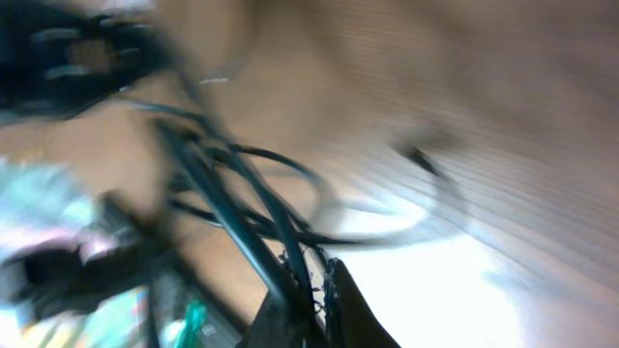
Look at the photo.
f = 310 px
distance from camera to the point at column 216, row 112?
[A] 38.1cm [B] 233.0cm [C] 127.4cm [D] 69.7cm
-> A
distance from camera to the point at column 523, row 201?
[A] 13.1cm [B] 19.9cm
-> B
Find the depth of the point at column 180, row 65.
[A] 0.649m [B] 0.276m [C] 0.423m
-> C
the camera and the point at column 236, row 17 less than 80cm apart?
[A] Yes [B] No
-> A
